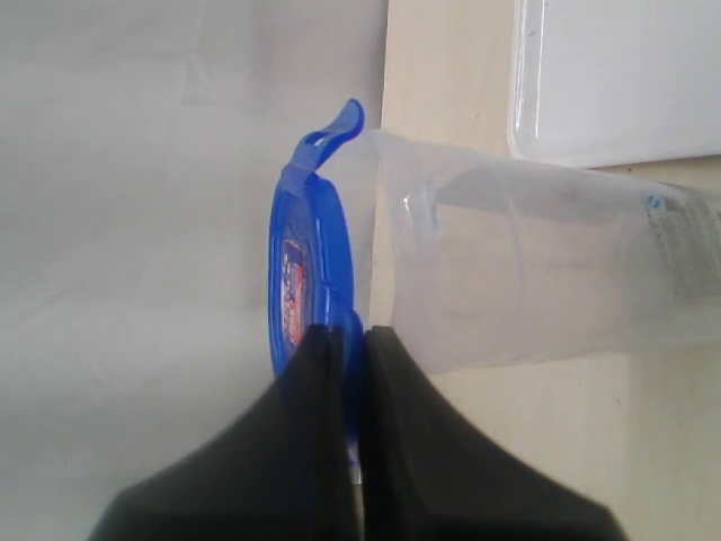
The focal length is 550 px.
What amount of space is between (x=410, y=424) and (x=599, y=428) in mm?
249

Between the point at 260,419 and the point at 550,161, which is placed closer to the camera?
the point at 260,419

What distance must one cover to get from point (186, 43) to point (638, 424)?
1.434 feet

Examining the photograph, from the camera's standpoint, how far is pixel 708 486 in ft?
0.762

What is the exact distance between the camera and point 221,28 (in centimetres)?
48.9

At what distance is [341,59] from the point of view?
20.85 inches

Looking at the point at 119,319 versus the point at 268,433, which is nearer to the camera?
the point at 268,433

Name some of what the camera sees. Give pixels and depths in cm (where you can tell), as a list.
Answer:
- container [530, 271]
- tray [620, 69]: 28.1 cm

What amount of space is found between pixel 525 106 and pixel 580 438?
0.636 feet

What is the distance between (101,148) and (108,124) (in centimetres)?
2.0

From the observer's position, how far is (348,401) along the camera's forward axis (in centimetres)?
9.9

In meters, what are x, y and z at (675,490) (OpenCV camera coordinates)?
(0.139, 0.108, 0.246)

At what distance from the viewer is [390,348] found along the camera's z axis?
104 mm

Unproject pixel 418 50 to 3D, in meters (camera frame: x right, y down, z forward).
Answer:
(0.051, -0.166, 0.473)

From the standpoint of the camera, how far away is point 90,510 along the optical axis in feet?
1.530

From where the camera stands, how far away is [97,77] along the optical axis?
1.503 feet

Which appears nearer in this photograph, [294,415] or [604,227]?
[294,415]

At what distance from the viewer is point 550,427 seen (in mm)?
318
